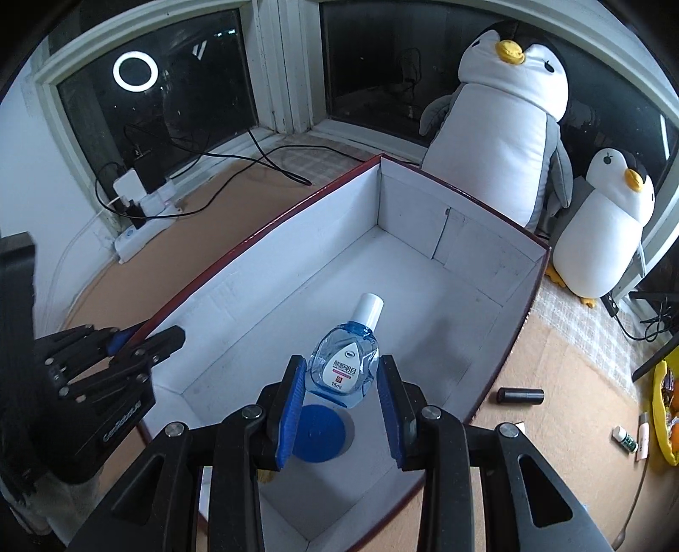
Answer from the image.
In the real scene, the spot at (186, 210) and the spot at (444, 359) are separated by 44.0 centimetres, point to point.
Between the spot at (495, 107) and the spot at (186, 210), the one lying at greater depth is the spot at (186, 210).
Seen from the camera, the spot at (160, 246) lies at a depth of 33.1 centimetres.
